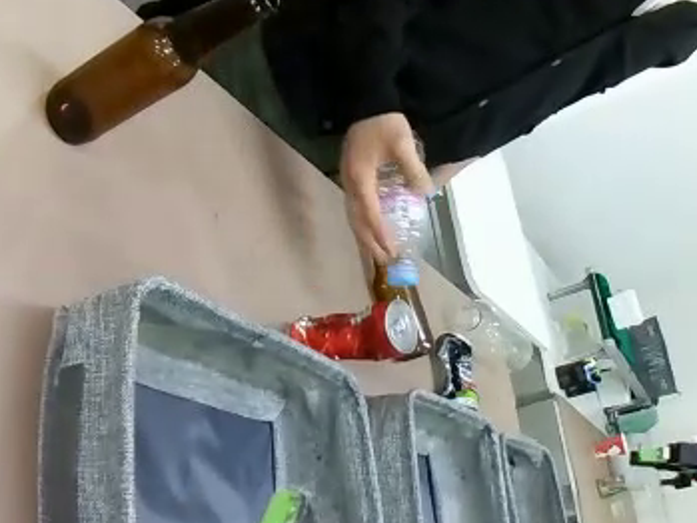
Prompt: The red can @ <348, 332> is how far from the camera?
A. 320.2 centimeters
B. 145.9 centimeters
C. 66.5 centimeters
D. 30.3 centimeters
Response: C

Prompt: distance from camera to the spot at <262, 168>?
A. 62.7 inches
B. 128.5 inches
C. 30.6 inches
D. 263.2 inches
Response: C

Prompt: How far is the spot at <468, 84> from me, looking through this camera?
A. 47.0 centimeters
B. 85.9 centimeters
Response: B

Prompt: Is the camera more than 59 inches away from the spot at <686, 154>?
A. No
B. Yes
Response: B

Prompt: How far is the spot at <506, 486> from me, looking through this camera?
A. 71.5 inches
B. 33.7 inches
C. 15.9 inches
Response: B

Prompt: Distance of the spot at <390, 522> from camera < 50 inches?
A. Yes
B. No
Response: A

